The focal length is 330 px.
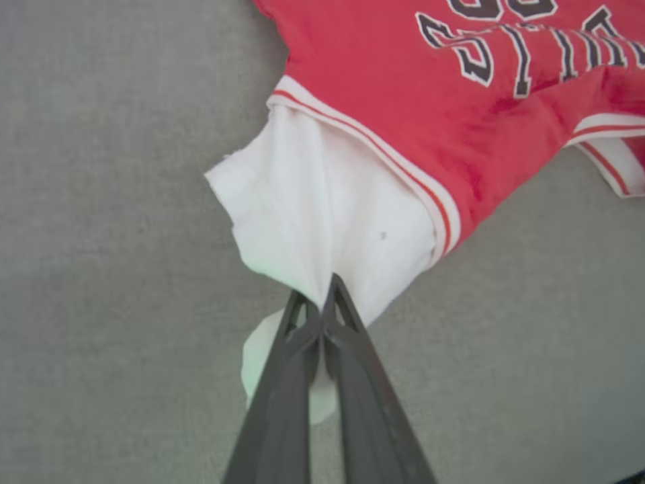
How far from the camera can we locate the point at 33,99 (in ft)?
0.660

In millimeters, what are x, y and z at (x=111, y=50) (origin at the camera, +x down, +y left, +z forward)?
(-127, 140, 210)

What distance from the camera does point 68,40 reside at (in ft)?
0.693

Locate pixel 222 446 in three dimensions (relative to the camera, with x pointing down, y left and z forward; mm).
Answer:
(111, 54, 180)

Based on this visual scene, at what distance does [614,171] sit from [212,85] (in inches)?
10.34

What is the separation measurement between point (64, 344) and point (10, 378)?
0.035 metres

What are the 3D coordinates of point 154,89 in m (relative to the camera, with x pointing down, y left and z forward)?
(-0.097, 0.107, 0.205)

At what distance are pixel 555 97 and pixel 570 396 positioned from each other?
17.8 cm

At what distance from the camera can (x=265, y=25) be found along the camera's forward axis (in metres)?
0.218

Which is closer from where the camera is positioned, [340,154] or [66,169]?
[340,154]

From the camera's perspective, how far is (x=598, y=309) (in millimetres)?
202

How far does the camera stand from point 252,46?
0.214m

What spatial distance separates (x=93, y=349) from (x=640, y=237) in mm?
341

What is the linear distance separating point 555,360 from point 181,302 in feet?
0.732

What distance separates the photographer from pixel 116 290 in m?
0.183

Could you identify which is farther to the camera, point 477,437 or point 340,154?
point 477,437

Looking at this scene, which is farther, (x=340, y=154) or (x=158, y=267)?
(x=158, y=267)

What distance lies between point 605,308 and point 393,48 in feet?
0.675

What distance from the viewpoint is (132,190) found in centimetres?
19.2

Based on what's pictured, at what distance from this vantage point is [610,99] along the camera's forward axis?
200mm

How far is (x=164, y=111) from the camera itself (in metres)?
0.202
